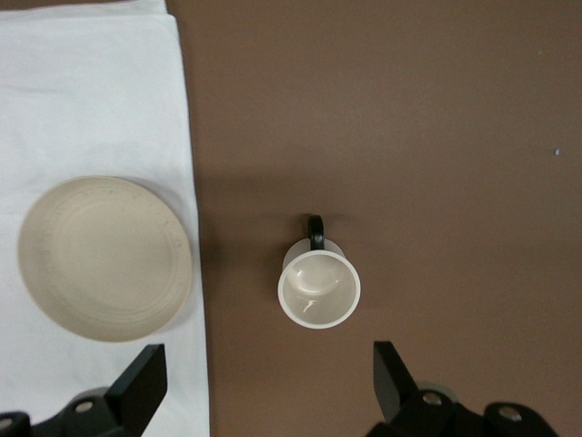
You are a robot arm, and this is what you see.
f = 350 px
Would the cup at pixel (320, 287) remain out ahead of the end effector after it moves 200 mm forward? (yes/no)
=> Yes.
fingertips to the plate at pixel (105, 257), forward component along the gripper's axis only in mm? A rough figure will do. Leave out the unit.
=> 292
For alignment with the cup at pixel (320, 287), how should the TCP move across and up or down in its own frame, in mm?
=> 50 right, then 65 down
